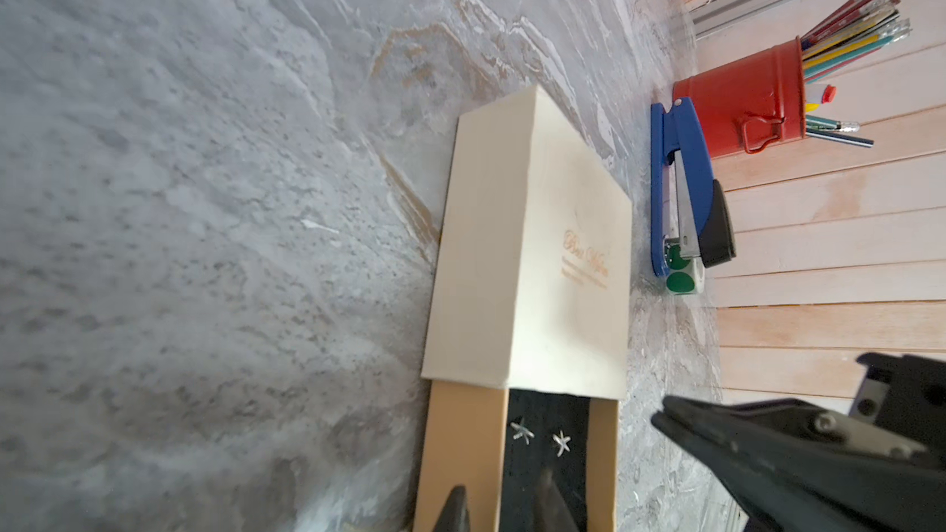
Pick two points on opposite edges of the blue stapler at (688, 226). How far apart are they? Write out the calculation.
Physical size: about 16.0 cm
Edge pixels: (669, 111), (699, 291)
Size in pixels = sqrt((699 - 669)^2 + (291 - 111)^2) = 182 px
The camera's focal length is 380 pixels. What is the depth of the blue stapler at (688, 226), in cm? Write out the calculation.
Distance from the camera = focal length * physical size / size in pixels = 380 * 16.0 / 182 = 33.4 cm
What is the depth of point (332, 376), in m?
0.101
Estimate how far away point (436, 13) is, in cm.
13.9
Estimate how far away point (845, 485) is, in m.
0.094
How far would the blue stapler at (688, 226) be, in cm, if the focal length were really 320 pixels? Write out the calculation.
Distance from the camera = focal length * physical size / size in pixels = 320 * 16.0 / 182 = 28.1 cm
